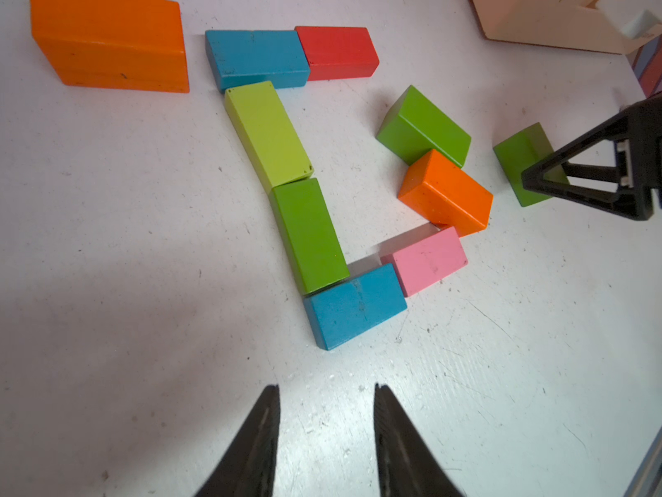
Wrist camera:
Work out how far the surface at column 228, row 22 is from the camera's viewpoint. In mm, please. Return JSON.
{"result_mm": 182}
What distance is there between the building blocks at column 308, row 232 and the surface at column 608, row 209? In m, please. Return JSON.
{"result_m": 0.218}
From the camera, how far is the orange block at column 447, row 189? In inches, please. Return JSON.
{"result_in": 7.5}
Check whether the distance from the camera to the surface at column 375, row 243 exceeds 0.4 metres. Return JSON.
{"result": false}
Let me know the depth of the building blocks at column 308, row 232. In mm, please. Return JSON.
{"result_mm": 160}
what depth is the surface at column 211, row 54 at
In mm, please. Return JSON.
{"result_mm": 161}
